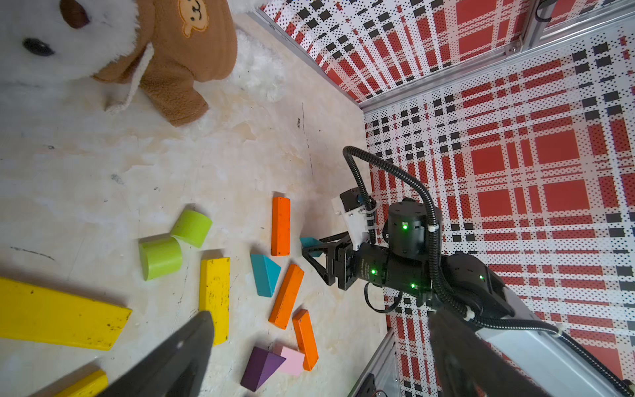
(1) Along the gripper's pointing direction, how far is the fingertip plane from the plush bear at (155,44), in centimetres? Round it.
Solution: 16
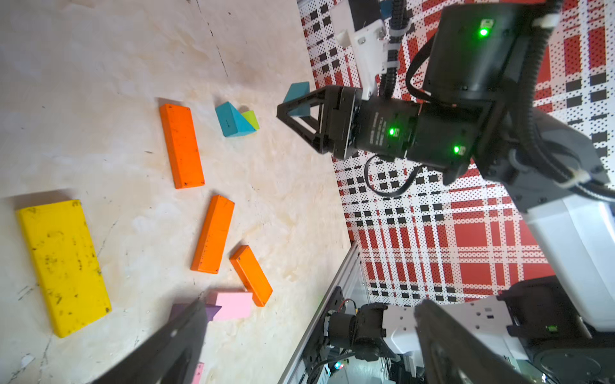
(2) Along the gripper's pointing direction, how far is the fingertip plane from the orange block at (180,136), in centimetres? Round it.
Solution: 18
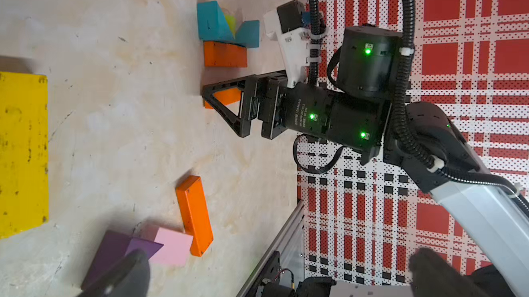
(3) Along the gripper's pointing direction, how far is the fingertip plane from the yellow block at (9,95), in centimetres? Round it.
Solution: 8
